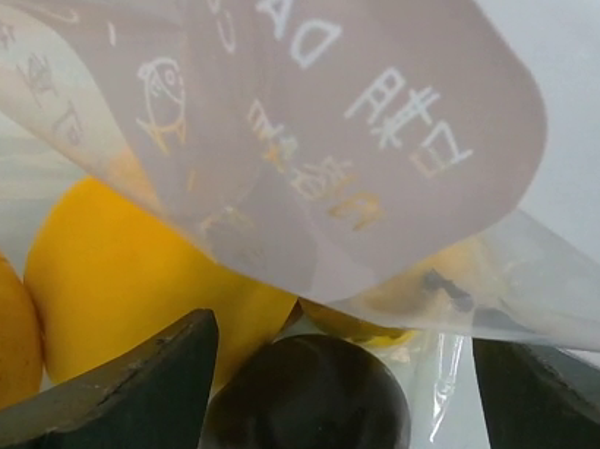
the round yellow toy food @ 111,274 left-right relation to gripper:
Left.
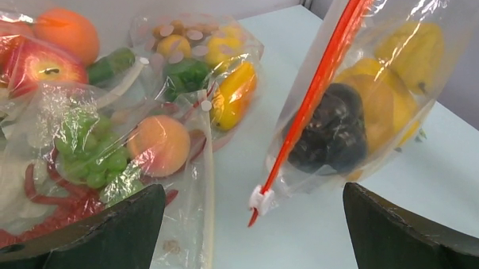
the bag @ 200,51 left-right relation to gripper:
Left.
